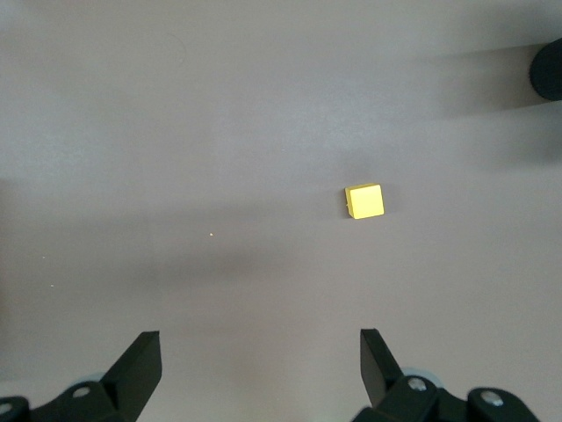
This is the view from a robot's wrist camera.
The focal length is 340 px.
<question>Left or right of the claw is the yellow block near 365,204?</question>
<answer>Easy: right.</answer>
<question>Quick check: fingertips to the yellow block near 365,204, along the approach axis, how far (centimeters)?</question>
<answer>About 39.4cm.</answer>
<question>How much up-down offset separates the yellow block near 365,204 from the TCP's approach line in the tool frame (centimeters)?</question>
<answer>2.7cm up in the wrist view.</answer>
